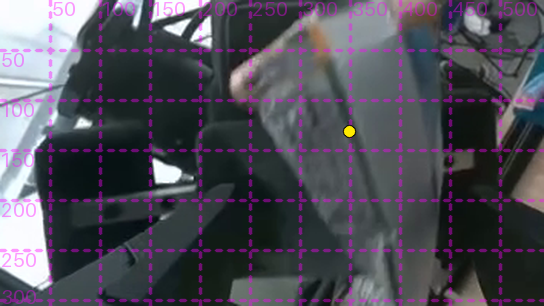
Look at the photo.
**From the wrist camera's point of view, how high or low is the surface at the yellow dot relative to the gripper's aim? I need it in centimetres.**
Up by 1.7cm.

